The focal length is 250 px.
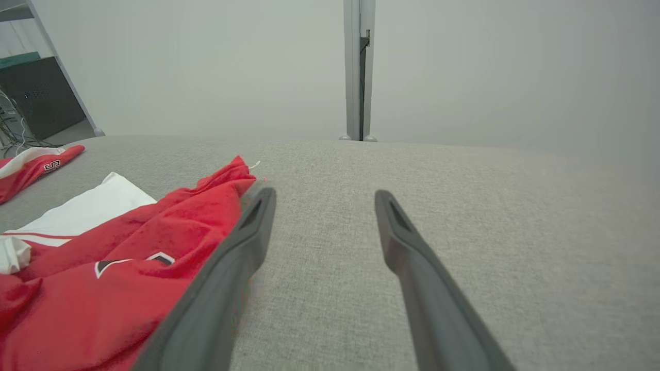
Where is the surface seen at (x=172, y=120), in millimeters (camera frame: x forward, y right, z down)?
(826, -514, -207)

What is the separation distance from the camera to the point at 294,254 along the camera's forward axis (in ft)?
0.70

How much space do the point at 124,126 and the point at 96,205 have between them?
2.658 feet

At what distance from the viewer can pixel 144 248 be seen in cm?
18.3

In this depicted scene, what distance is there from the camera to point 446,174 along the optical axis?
0.30 metres

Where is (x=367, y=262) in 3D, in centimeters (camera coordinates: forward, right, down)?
(20.3, 3.2, 6.4)

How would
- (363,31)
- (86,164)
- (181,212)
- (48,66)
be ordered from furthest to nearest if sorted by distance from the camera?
(48,66), (363,31), (86,164), (181,212)

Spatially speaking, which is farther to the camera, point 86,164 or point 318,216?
point 86,164

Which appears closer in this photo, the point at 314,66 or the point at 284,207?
the point at 284,207

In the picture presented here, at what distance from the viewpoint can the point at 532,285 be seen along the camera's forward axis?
0.583 feet

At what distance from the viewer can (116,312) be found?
148 mm

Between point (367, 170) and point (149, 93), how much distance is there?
2.677ft

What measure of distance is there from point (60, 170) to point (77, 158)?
0.04 m

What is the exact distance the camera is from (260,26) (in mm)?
601

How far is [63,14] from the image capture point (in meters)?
0.70

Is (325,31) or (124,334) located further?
(325,31)

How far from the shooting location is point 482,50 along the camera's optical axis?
0.53 metres

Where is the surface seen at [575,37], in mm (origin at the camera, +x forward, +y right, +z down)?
(471, 491, -287)

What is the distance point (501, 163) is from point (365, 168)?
17.7cm

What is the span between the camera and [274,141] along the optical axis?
43.1 centimetres

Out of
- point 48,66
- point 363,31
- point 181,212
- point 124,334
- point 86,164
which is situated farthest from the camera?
point 48,66

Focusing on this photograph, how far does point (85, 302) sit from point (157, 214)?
0.228 feet

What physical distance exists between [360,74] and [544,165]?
44.1 cm
